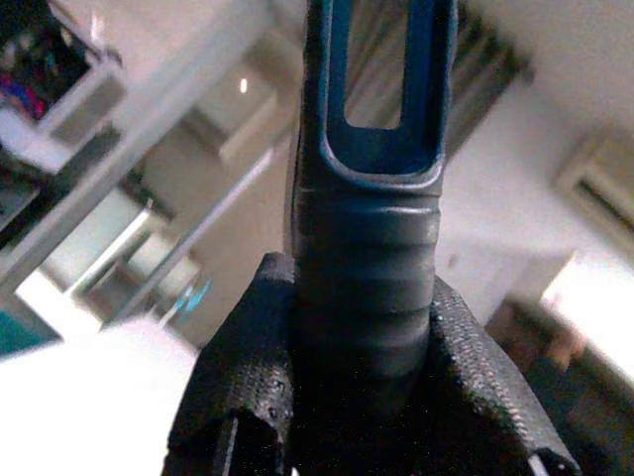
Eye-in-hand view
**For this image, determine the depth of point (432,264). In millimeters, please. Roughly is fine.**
Roughly 65 millimetres from the viewpoint.

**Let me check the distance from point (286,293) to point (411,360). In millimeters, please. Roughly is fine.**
Estimated: 25 millimetres.

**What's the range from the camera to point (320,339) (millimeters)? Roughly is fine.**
62 millimetres from the camera.

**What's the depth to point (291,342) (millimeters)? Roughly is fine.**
The depth is 64 millimetres.

